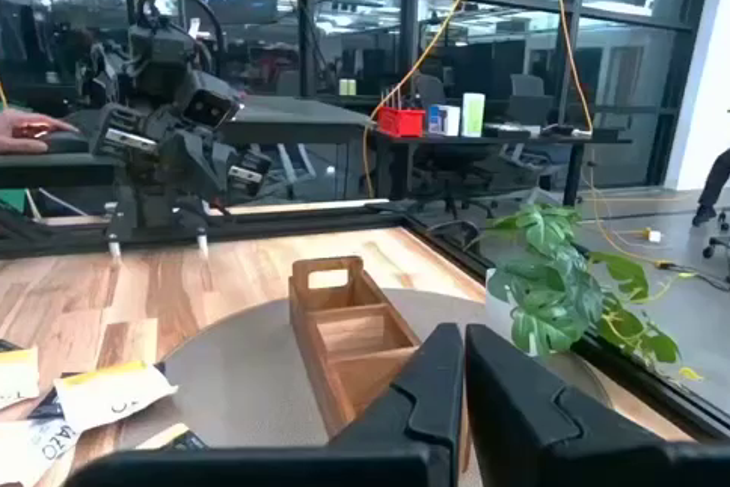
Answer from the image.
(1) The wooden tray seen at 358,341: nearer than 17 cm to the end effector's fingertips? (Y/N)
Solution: N
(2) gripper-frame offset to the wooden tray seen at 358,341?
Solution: left by 6.7 cm / down by 16.6 cm / forward by 28.9 cm
